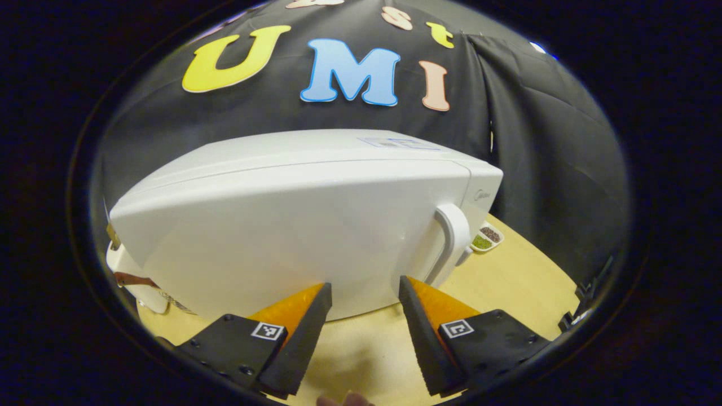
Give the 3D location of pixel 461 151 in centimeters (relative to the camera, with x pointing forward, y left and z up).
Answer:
(82.1, -53.7, 33.8)

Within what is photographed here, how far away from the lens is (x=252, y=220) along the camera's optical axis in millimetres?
92

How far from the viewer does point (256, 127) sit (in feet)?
1.406

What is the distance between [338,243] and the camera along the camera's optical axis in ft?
0.413

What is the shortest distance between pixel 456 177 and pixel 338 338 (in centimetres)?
30.2

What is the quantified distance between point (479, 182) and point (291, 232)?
0.592 ft

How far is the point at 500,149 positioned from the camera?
2.316 ft

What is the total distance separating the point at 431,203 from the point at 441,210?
1.3cm

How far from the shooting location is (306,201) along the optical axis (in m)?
0.099

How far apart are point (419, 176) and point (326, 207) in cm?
6.9

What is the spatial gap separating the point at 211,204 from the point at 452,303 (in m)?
0.165

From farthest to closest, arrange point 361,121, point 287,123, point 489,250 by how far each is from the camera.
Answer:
point 361,121
point 287,123
point 489,250

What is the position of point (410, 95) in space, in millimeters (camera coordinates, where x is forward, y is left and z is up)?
(600, -209, 530)

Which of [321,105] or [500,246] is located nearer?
[500,246]

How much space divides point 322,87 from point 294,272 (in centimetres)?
61.3

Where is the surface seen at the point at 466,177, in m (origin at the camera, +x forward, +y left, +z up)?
(0.144, -0.097, 0.030)

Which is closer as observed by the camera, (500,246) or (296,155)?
(296,155)

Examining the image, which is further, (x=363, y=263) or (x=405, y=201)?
(x=363, y=263)

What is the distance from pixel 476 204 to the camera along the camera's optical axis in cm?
17.5

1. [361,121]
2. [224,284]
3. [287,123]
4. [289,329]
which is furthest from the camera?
[361,121]

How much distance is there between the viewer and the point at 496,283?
1.013ft

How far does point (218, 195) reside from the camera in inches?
3.04

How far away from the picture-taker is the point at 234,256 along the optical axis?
9.9 centimetres
